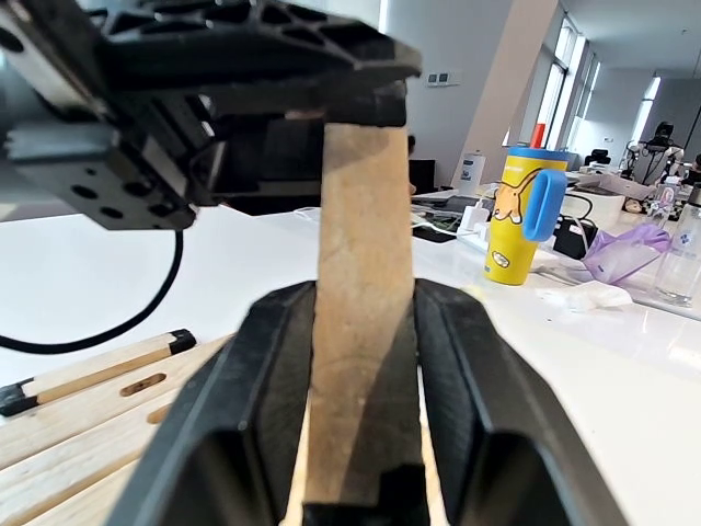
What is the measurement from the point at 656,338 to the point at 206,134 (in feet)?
1.76

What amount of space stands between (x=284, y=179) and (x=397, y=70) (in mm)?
57

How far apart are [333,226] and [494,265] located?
0.51 m

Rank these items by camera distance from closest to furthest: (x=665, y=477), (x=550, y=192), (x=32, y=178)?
(x=32, y=178) < (x=665, y=477) < (x=550, y=192)

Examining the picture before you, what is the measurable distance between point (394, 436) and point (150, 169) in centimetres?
9.4

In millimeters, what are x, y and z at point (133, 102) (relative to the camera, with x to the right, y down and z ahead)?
(-57, -45, 85)

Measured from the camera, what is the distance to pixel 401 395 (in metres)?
0.08

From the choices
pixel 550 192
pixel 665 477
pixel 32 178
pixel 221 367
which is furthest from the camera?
pixel 550 192

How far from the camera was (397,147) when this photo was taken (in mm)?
104

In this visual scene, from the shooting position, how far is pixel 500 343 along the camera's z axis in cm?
6.4

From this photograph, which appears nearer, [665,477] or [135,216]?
[135,216]

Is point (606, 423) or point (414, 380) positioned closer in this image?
point (414, 380)

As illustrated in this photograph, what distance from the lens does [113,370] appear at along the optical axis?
0.26m

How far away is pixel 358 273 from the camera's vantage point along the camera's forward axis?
0.302 feet

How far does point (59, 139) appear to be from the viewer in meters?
0.08

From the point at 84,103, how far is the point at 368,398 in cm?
9.7

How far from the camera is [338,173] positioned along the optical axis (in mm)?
102

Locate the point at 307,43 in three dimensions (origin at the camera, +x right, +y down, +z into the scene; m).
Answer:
(-0.011, -0.053, 0.075)

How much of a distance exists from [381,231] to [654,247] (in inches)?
24.34

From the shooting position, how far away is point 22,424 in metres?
0.21

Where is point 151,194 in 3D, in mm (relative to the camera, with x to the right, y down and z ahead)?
(-56, -24, 92)

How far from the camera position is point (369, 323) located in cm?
8.8

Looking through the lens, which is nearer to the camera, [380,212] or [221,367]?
[221,367]
